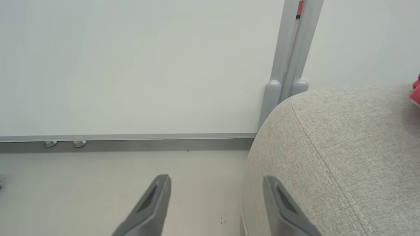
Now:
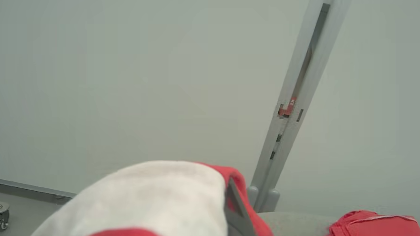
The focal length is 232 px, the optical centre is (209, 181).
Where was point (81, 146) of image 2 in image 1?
[48, 70]
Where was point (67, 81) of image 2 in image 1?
out of view
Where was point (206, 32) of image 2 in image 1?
out of view
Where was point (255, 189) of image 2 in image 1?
[276, 83]
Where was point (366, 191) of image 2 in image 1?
[416, 62]
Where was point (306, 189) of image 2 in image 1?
[341, 72]
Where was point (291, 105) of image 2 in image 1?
out of view
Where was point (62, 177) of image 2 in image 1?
[40, 117]
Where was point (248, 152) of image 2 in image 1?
[262, 29]
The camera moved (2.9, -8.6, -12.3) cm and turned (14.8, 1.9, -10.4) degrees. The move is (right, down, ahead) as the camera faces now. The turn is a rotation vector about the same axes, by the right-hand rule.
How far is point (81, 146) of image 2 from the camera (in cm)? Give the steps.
In image 1: (48, 70)
Lens distortion: too large to triangulate
Depth ~ 74.2 cm
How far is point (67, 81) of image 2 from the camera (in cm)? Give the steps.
In image 1: out of view, so can't triangulate
Depth ~ 64.6 cm
